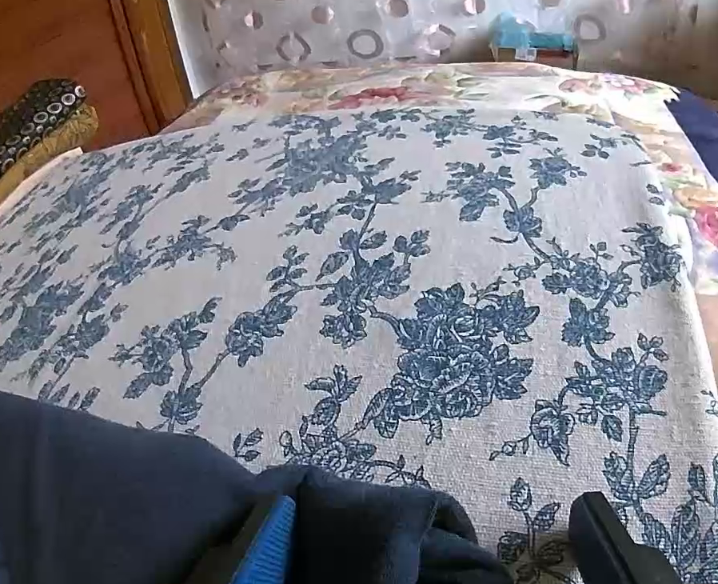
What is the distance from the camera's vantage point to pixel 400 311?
0.174 meters

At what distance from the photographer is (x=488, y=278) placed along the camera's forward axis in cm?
17.9

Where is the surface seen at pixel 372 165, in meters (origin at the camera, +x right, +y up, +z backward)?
(0.006, 0.070, -0.267)

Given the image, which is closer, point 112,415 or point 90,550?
point 90,550

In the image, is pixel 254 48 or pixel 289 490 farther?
pixel 254 48

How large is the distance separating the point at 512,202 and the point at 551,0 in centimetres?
187.8

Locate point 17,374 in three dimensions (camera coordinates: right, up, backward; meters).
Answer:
(-0.170, -0.031, -0.198)

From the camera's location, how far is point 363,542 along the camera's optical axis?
90mm

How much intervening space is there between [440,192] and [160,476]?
0.175 metres

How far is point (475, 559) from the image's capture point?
0.090 meters

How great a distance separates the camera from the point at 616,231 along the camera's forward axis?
0.621 feet

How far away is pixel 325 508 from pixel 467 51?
206.2 cm

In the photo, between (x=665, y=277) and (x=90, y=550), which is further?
(x=665, y=277)

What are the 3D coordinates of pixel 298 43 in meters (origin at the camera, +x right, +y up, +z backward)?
(-0.298, 1.100, -1.983)

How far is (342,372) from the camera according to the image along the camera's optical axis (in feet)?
0.519

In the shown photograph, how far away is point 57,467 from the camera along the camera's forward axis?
12.6 centimetres

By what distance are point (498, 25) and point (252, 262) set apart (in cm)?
191.8

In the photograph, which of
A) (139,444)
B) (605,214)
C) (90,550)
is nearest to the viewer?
(90,550)

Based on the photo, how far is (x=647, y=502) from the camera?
10.1cm

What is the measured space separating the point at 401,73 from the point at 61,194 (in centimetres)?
112.9

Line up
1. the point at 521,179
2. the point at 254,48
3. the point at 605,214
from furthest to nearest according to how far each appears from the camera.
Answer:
1. the point at 254,48
2. the point at 521,179
3. the point at 605,214

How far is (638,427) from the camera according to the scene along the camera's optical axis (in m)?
0.118

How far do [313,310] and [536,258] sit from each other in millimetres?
88
